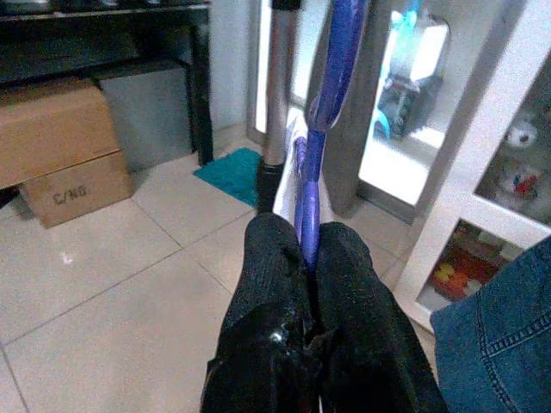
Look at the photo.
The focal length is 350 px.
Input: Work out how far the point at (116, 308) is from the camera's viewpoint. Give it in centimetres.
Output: 97.3 cm.
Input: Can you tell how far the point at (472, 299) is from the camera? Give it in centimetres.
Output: 42.9 cm.
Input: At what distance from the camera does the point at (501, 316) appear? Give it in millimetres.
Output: Looks like 367 mm.
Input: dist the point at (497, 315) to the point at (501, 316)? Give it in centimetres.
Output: Roughly 0.6 cm in a straight line.
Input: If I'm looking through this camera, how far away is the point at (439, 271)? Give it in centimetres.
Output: Approximately 98.3 cm.
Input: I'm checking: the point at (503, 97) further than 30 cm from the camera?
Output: Yes.
